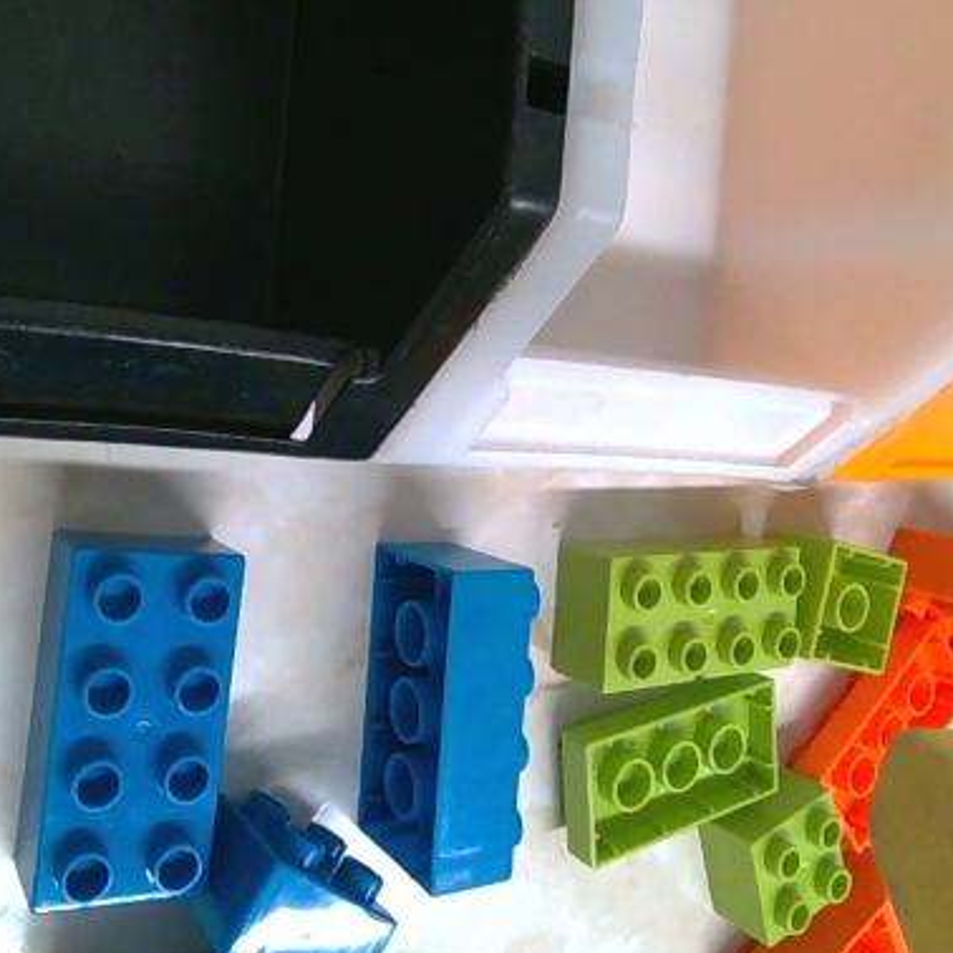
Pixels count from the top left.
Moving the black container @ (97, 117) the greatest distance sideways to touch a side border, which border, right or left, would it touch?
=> right
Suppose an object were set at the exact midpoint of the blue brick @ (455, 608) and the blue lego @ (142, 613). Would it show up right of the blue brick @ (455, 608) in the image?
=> no
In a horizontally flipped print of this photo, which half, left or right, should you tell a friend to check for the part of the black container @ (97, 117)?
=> right
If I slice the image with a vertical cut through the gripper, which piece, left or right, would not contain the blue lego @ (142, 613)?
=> right
